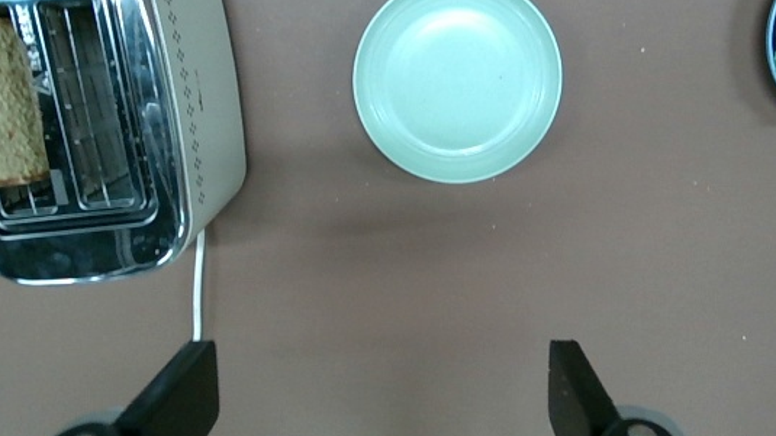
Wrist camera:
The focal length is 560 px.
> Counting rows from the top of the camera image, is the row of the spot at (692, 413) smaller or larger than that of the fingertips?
larger
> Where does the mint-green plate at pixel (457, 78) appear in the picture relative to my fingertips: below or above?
above
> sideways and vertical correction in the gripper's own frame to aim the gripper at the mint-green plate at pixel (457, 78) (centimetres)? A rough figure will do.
5cm right / 9cm up
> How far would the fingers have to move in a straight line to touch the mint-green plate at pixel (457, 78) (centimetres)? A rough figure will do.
41cm
